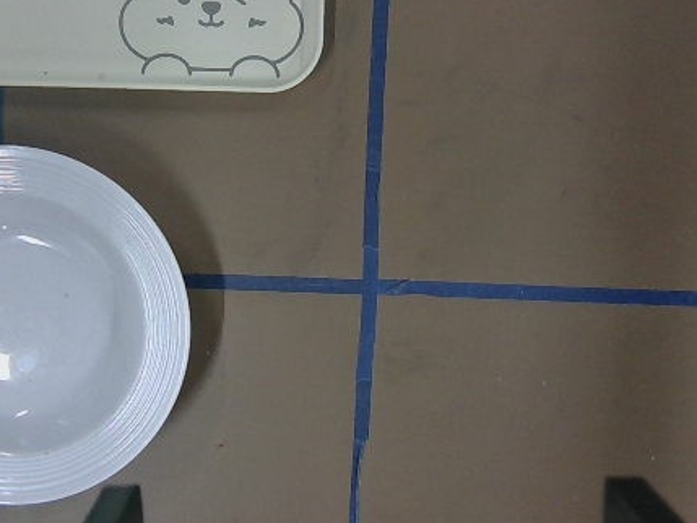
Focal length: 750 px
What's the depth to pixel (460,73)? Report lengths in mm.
I'd say 483 mm.

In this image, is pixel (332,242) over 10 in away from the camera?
Yes

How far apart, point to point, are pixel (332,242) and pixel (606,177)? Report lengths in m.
It's about 0.184 m.

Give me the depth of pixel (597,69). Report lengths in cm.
Somewhere near 48.7 cm.

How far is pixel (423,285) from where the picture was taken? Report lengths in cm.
That's 49.9 cm.

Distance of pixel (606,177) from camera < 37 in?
Yes

